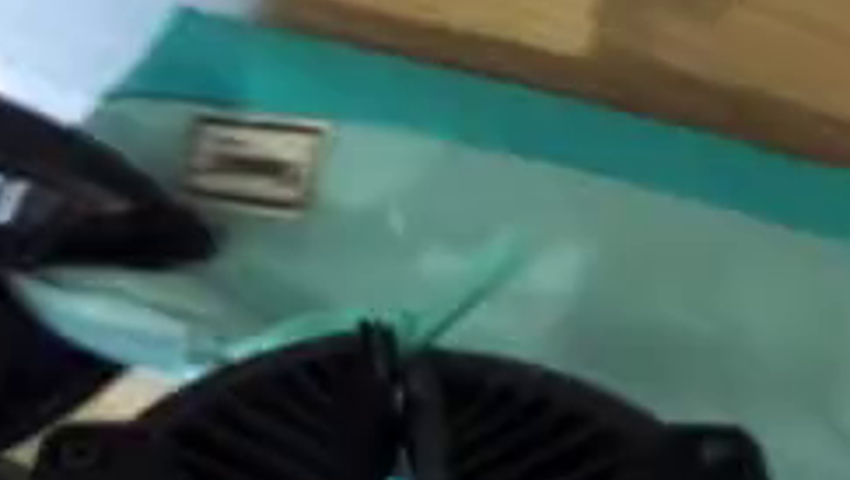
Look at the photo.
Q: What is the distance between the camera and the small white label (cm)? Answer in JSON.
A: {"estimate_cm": 26.7}
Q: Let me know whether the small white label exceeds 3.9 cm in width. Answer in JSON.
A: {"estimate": false}
